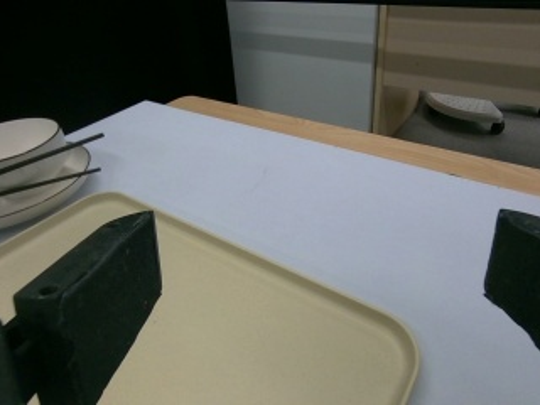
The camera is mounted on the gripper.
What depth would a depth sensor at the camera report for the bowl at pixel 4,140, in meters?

Approximately 0.464 m.

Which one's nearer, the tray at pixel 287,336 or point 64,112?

Looks like the tray at pixel 287,336.

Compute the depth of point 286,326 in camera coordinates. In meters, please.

About 0.267 m from the camera.

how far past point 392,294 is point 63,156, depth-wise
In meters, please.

The gap is 0.153 m.

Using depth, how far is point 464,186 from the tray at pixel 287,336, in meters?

Just about 0.262 m.

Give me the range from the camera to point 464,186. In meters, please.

Close to 0.388 m.

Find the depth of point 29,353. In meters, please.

The depth is 0.060 m.

